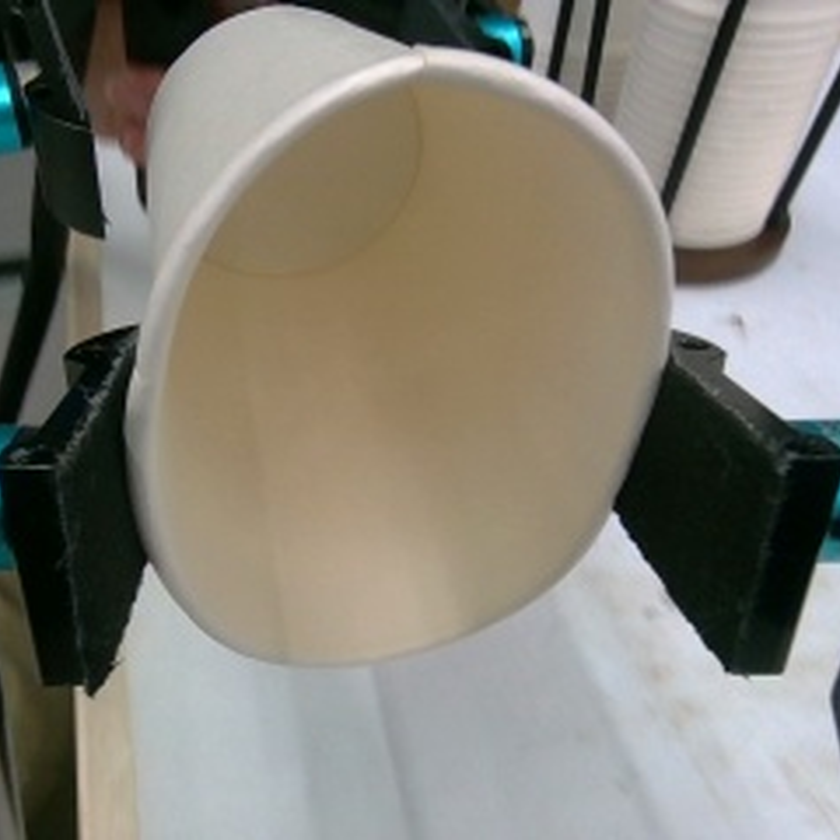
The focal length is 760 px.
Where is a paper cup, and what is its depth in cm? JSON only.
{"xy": [404, 330], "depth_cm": 15.0}
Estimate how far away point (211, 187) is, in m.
0.07
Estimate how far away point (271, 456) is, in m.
0.13
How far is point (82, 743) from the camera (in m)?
0.20
